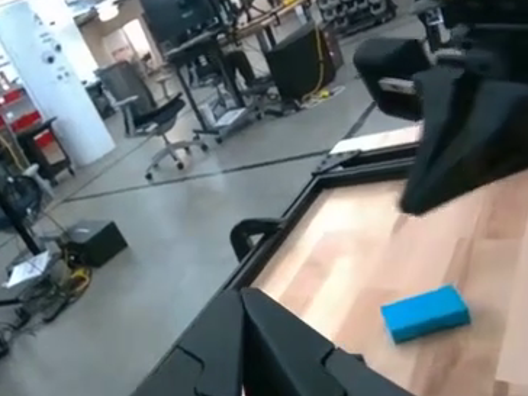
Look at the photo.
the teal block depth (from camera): 38.2 cm
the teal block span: 6.4 cm
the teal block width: 3.4 cm
